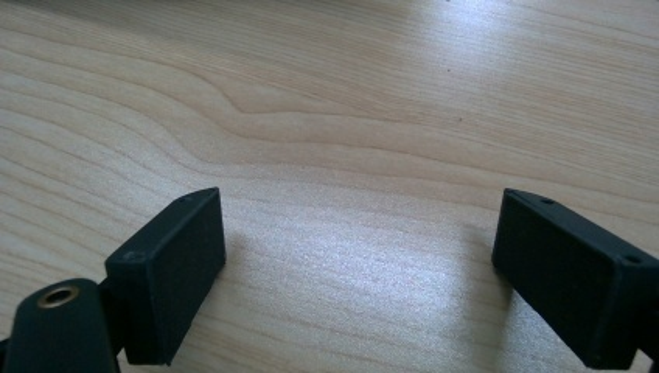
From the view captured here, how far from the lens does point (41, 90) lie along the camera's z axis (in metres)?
0.135

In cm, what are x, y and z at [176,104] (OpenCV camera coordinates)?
(-5.9, -3.2, 13.1)

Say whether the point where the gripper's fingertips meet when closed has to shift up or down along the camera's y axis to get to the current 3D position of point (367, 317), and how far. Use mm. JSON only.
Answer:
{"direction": "down", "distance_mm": 30}

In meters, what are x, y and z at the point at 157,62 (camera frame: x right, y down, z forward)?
(-0.072, -0.052, 0.142)

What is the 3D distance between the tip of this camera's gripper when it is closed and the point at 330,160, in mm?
18

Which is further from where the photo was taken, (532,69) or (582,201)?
(532,69)

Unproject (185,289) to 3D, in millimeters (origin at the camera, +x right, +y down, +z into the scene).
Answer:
(-29, 21, 68)

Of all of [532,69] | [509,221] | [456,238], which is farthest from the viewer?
[532,69]

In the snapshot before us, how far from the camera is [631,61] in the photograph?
14.2 centimetres

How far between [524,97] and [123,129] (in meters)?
0.155

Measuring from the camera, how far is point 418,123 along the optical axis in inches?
4.98

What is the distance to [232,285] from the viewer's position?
98 millimetres

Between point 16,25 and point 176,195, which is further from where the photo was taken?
point 16,25

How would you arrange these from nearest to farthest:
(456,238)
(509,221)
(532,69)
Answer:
(509,221) < (456,238) < (532,69)

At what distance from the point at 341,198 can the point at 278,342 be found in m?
0.047

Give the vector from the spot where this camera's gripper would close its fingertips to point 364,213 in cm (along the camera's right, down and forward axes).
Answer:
(0.3, 0.2, -0.3)

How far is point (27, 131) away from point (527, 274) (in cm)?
17.0

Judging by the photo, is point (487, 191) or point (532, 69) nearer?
point (487, 191)

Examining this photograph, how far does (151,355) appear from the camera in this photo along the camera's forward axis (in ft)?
0.199

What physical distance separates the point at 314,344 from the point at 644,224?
110 millimetres

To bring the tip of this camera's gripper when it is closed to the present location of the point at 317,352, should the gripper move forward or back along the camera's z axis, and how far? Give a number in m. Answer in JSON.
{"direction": "back", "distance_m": 0.023}

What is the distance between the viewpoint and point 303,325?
0.093 m

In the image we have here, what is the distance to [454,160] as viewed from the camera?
11.9 centimetres

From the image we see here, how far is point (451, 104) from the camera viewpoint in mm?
131

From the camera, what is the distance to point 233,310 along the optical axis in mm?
95

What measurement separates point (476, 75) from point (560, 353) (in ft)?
0.337

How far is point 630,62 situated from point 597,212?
7.9 cm
